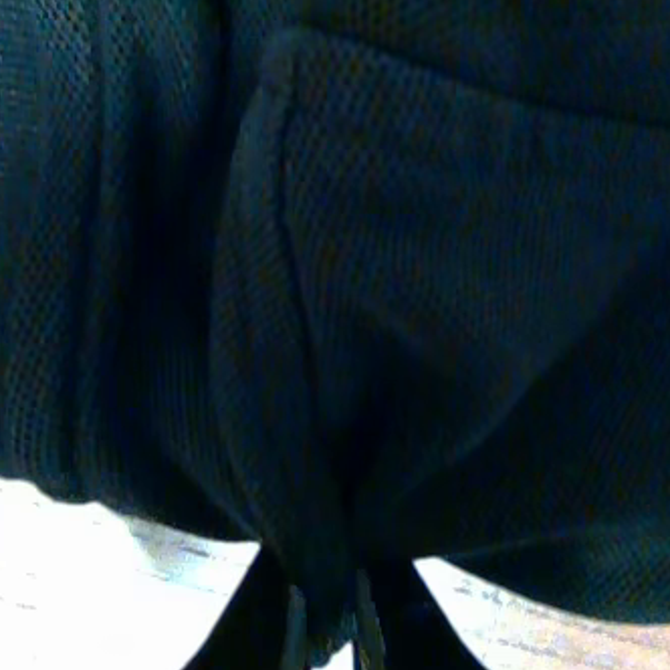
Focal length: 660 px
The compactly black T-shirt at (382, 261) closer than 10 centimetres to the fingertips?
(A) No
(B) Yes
(B) Yes
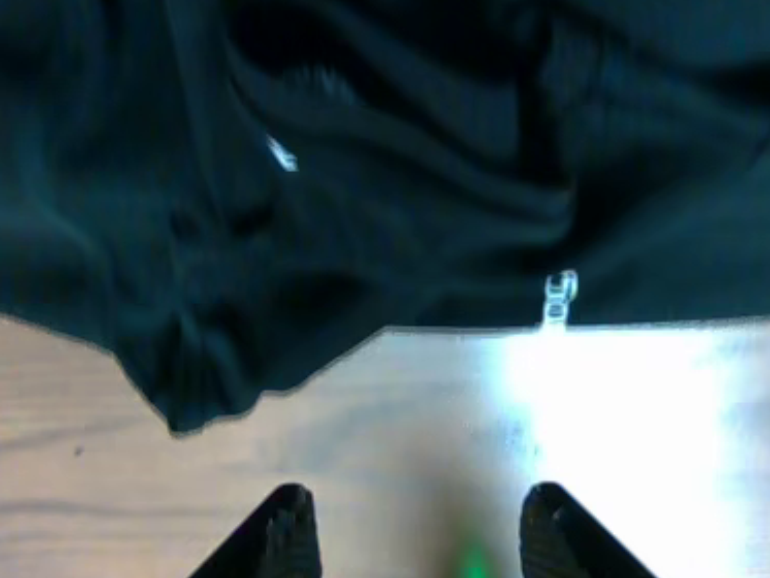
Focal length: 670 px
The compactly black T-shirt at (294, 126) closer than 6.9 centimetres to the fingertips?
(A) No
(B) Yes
(A) No
